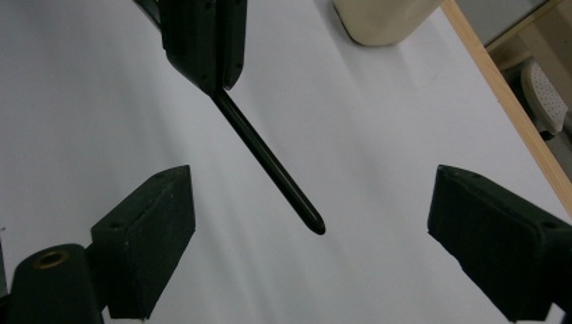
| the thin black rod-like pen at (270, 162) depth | 12.1 cm |
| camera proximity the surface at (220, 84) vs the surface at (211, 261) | The surface at (220, 84) |
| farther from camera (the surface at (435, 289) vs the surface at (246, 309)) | The surface at (435, 289) |
